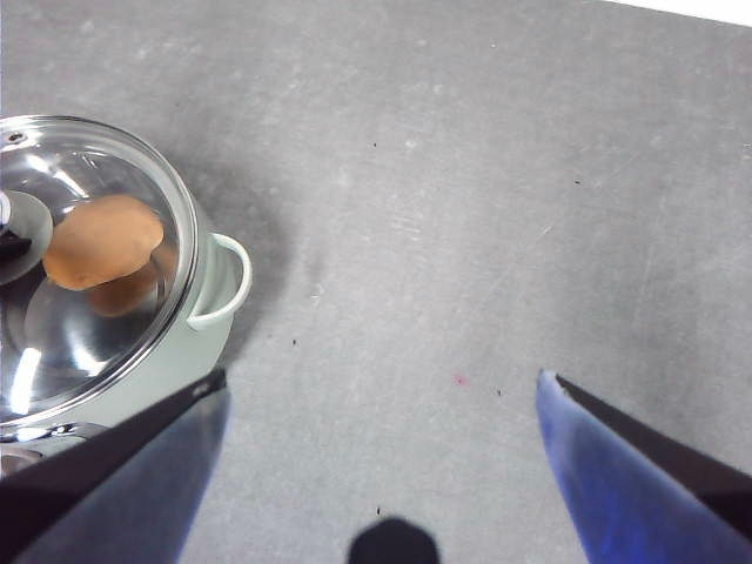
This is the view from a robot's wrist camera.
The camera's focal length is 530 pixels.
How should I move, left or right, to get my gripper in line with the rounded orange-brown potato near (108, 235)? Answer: left
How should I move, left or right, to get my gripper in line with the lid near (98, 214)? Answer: left
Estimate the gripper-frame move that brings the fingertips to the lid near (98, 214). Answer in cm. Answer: left 22.1cm / down 2.9cm / forward 28.7cm
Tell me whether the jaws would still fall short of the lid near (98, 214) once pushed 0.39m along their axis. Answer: no
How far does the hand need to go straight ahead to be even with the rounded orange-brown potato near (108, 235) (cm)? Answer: approx. 27.9cm
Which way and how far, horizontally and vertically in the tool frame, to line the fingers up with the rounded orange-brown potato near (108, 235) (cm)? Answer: left 21.2cm / down 4.3cm
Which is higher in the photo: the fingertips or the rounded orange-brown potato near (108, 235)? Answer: the rounded orange-brown potato near (108, 235)
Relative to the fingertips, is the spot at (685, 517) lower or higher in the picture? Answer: lower
